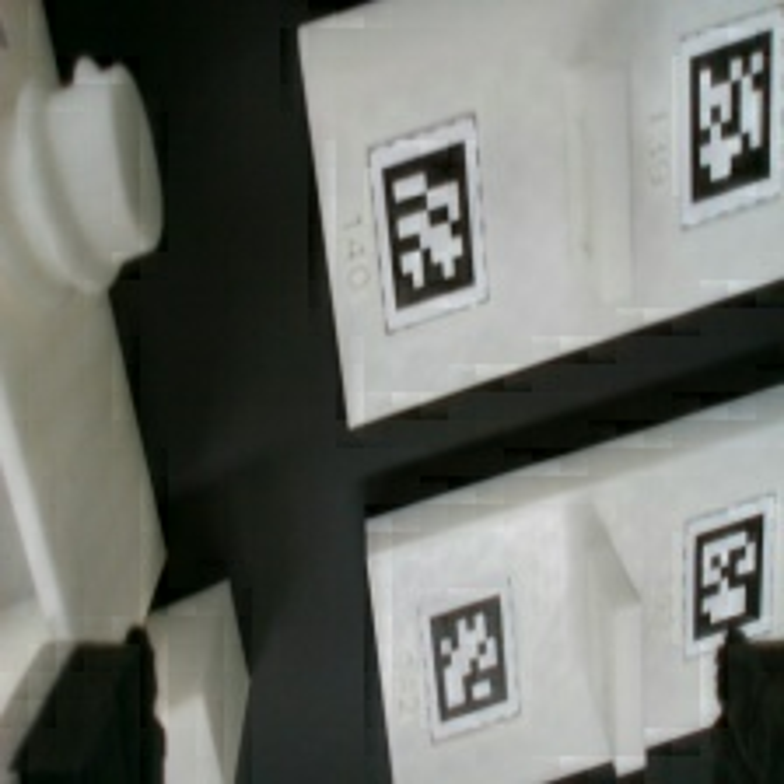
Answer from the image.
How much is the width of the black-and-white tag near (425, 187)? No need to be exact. 3 cm
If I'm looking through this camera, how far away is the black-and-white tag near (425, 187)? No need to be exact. 13 cm
